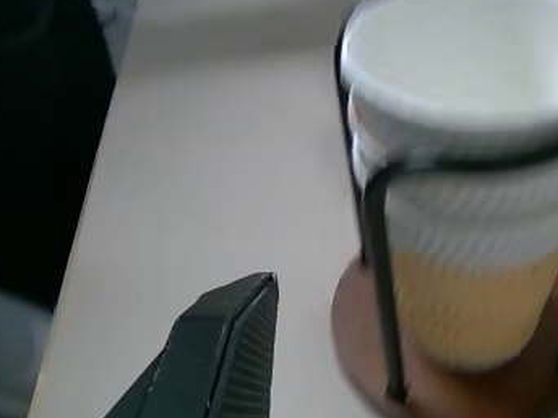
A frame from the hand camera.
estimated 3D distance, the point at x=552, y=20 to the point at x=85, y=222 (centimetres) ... 24.8
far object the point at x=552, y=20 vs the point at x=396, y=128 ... point at x=552, y=20
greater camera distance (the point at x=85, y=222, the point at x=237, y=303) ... point at x=85, y=222
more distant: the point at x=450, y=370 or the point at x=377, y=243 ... point at x=450, y=370
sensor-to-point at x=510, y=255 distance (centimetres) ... 16.9
